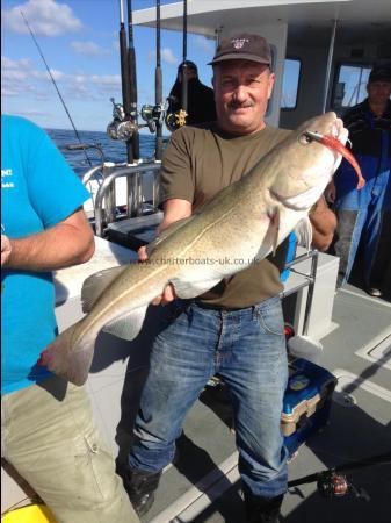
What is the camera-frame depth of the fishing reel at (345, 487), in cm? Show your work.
Edges: (316, 486), (366, 491)
Actual span across the line of sight: about 27.8 cm
Apparent span = sqrt((366 - 316)^2 + (491 - 486)^2) = 50 px
Focal length: about 430 px
Distance = focal length * actual span / apparent span = 430 * 27.8 / 50 = 239.1 cm
